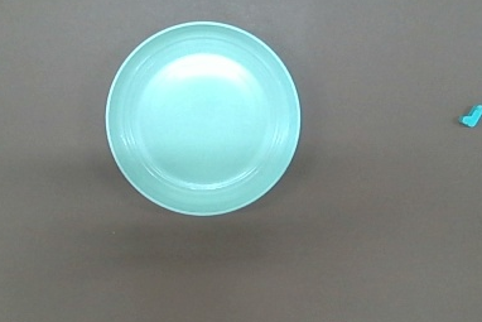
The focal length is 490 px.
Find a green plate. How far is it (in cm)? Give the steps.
Position in the image: (203, 114)
Edge pixels: (135, 50), (270, 186)
Size in pixels = √((270 - 135)² + (186 - 50)²) = 192 px
Actual size ≈ 19.6 cm
Depth = focal length × actual size / size in pixels = 490 × 19.6 / 192 = 50.0 cm
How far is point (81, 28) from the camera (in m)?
0.506
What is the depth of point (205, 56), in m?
0.504
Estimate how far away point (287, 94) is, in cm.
49.9
